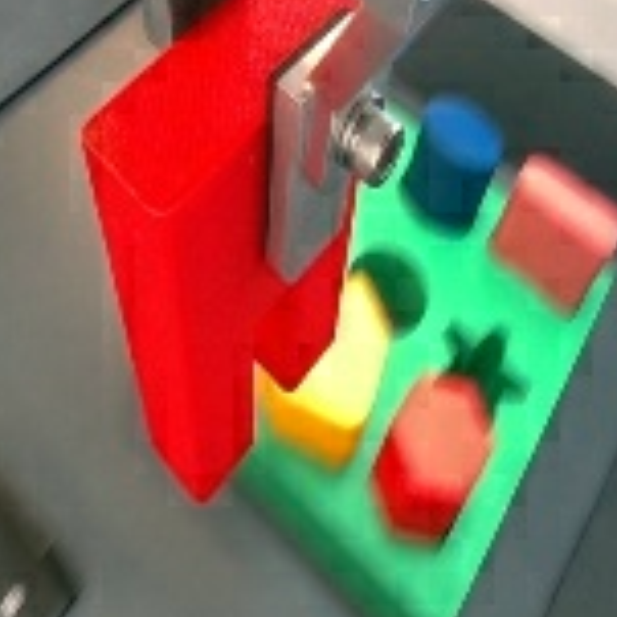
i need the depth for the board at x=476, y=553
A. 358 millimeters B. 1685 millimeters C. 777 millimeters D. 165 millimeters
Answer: A
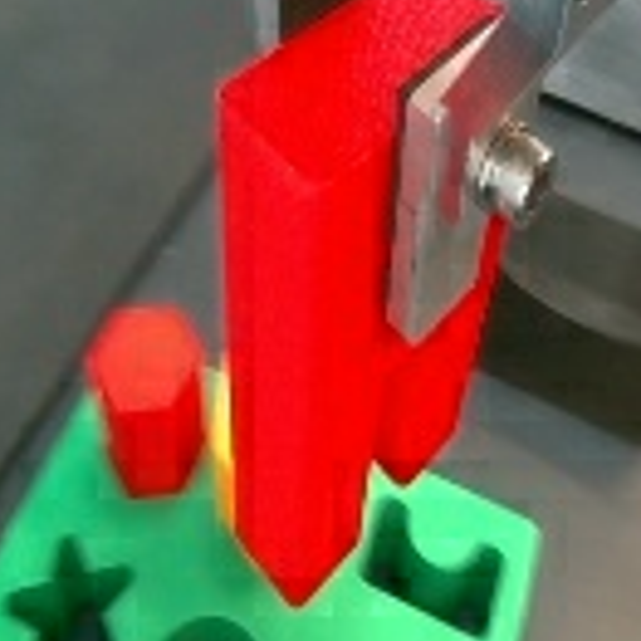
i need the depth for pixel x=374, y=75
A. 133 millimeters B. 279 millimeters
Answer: A
